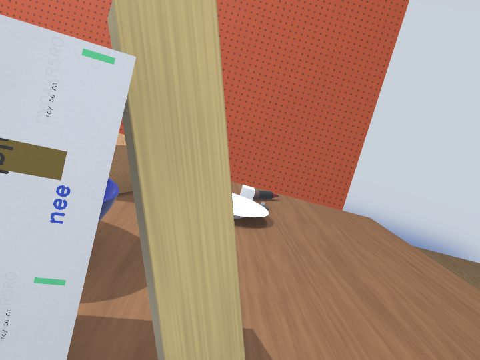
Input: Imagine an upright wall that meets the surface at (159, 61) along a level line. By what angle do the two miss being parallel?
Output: 0°
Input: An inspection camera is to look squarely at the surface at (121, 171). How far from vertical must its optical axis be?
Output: 90°
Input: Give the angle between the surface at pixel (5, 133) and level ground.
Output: 90°
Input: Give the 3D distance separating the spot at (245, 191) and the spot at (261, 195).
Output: 0.051m
